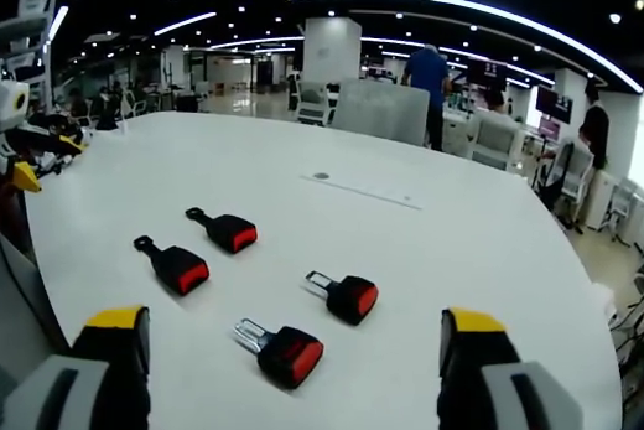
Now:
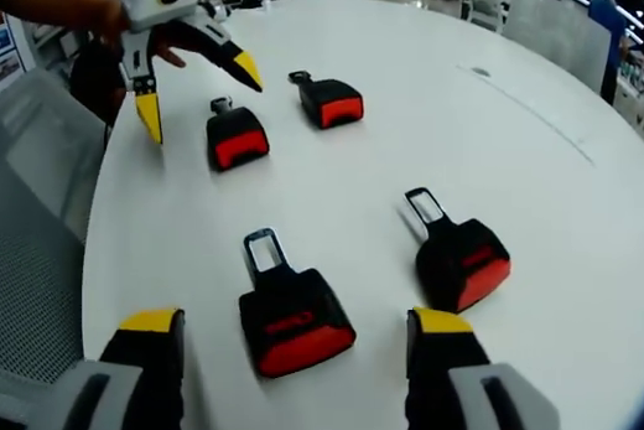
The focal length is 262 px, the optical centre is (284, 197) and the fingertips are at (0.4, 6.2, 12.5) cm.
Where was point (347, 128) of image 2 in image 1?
[250, 248]
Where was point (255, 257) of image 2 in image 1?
[247, 333]
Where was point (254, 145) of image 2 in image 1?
[201, 273]
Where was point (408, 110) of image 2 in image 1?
[281, 224]
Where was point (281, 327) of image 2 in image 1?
[291, 352]
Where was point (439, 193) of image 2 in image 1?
[322, 271]
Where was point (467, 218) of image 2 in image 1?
[344, 277]
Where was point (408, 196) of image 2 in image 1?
[307, 278]
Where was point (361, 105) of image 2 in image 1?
[255, 231]
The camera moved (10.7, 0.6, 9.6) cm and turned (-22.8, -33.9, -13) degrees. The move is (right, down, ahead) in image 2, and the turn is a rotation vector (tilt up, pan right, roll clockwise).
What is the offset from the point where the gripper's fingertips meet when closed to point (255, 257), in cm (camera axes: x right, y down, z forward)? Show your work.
In image 1: (247, 333)
Lens distortion: too large to triangulate
Depth ≈ 16.6 cm
Right of the camera = (x − centre x) × depth / focal length = (255 − 284) × 16.6 / 262 = -1.8 cm
Down from the camera = (y − centre y) × depth / focal length = (257 − 197) × 16.6 / 262 = 3.8 cm
From the fingertips = (right, down, depth) − fingertips = (-1.8, 3.8, 16.6) − (0.4, 6.2, 12.5) = (-2.2, -2.4, 4.1) cm
Between the fingers? no
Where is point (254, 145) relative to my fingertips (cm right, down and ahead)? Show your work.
In image 1: (201, 273)
Lens distortion: too large to triangulate
Depth ≈ 21.9 cm
Right of the camera = (x − centre x) × depth / focal length = (254 − 284) × 21.9 / 262 = -2.5 cm
Down from the camera = (y − centre y) × depth / focal length = (145 − 197) × 21.9 / 262 = -4.3 cm
From the fingertips = (right, down, depth) − fingertips = (-2.5, -4.3, 21.9) − (0.4, 6.2, 12.5) = (-2.9, -10.5, 9.4) cm
Between the fingers? no
